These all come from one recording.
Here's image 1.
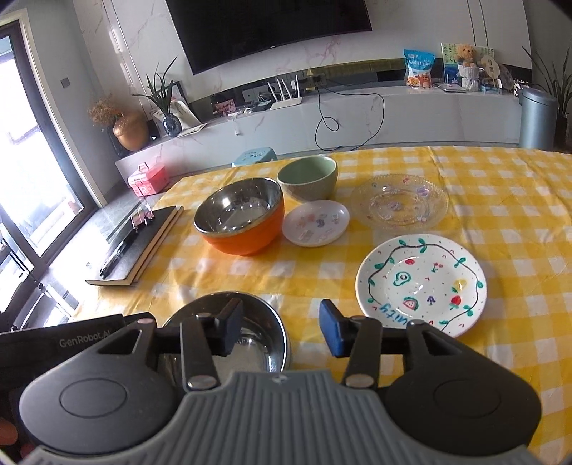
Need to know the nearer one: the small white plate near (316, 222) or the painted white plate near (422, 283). the painted white plate
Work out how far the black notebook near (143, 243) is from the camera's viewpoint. 17.6 inches
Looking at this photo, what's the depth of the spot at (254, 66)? 59.6 inches
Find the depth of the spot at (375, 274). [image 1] 11.2 inches
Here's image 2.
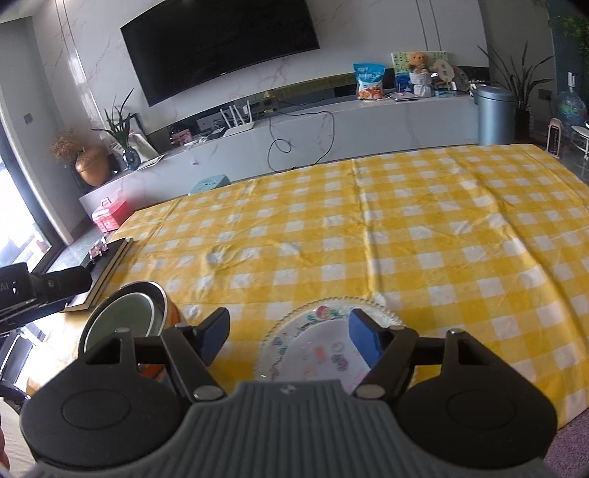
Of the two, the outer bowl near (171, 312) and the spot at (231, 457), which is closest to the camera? the spot at (231, 457)
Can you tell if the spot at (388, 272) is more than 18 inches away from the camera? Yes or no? no
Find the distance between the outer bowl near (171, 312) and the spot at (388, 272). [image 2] 9.7 inches
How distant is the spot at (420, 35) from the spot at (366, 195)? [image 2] 63.0 inches
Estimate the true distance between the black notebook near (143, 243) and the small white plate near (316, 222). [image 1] 12.3 inches
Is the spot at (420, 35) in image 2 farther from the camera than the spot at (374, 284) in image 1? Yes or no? yes
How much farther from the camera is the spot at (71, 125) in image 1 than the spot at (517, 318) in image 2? 57.6 inches
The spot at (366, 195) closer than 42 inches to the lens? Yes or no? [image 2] yes
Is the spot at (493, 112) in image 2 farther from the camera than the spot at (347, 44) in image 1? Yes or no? no
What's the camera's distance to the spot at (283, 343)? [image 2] 10.5 inches
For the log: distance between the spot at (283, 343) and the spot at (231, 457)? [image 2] 9.3 inches
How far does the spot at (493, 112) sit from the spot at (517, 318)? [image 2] 57.6 inches
